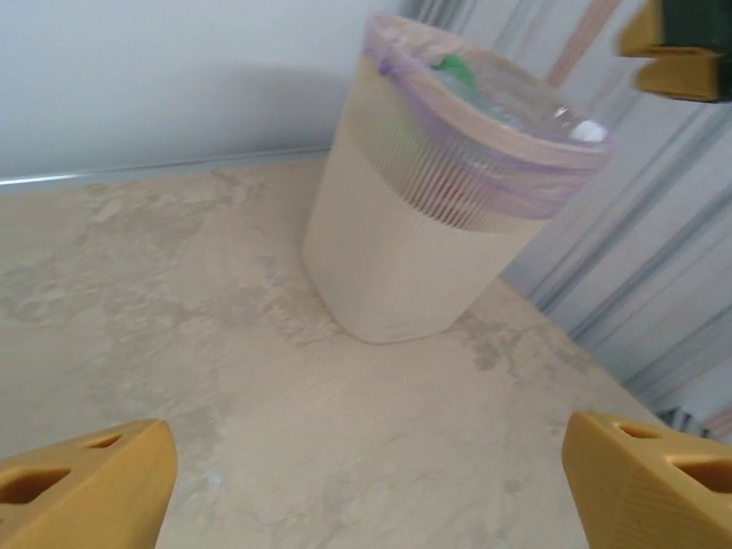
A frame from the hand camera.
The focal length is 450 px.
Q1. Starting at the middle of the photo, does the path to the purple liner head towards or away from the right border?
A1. Towards.

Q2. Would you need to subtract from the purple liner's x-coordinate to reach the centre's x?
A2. Yes.

